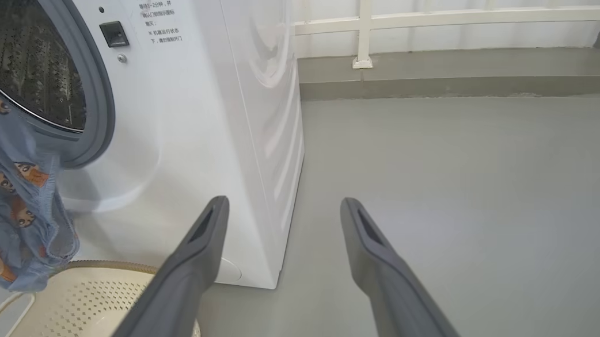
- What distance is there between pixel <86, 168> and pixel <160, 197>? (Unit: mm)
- 119 mm
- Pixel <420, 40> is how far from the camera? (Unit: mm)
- 1055 mm
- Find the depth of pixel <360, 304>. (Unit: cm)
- 48.3 cm
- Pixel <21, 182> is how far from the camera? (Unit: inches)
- 11.8 in
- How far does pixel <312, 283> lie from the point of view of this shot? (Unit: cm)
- 51.6 cm
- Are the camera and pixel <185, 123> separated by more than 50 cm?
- Nope
